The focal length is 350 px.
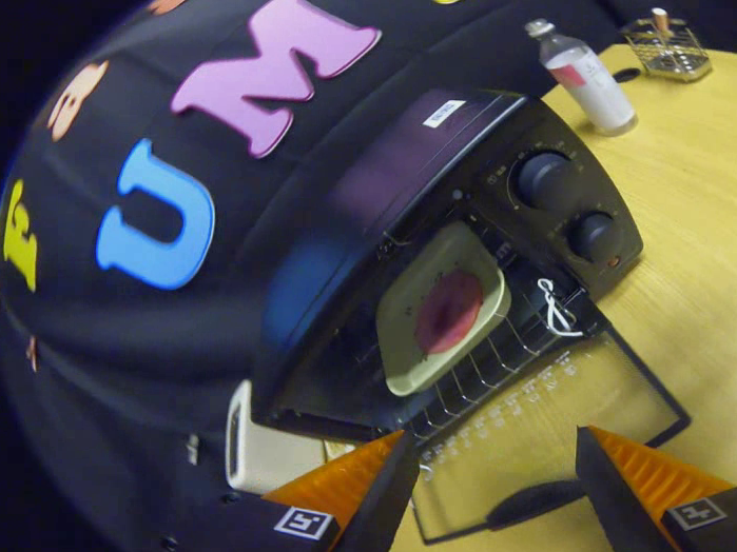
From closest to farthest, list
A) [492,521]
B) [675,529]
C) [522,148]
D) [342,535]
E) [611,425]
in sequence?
1. [675,529]
2. [342,535]
3. [522,148]
4. [611,425]
5. [492,521]

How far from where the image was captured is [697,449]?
116 mm

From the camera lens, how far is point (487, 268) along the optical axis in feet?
0.864

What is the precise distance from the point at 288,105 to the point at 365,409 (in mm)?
622

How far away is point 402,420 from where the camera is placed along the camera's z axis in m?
0.326

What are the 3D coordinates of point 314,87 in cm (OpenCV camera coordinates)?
(-14.3, -41.6, 58.5)

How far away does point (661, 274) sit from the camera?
0.201m

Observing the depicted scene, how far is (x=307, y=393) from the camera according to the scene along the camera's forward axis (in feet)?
1.019

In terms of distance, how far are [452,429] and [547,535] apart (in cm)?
15.7

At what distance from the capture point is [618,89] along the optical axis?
0.856 ft

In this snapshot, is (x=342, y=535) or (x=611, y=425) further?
(x=611, y=425)

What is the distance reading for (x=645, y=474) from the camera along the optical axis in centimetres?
6.6

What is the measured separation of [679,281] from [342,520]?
281 millimetres

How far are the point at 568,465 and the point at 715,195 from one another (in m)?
0.299

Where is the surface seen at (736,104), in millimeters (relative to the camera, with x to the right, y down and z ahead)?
(372, -252, 167)

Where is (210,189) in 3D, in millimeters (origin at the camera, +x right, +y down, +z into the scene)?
(-357, -210, 668)

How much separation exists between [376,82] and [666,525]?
754mm

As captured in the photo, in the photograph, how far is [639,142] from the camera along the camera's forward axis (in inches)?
10.94

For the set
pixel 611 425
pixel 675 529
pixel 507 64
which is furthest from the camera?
pixel 507 64

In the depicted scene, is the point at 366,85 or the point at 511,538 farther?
the point at 366,85

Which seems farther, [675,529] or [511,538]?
[511,538]

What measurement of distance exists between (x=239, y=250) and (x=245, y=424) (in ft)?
1.394

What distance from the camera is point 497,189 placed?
164mm
